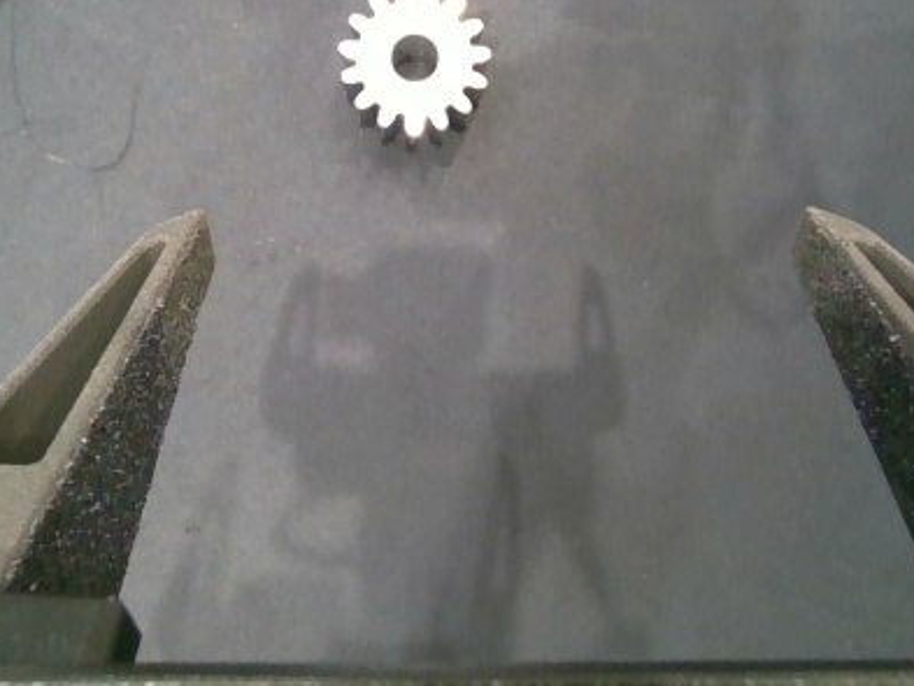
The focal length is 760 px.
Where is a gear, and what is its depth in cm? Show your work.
Pixel: (415, 54)
Edges: (348, 83), (474, 36)
Span in the image = √((474 − 348)² + (83 − 36)²) = 134 px
Real span ≈ 4.5 cm
Distance from the camera = focal length × real span ÷ span in the image = 760 × 4.5 ÷ 134 = 25.5 cm
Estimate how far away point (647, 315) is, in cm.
28.2
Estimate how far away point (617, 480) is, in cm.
28.3
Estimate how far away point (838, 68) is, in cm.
28.3
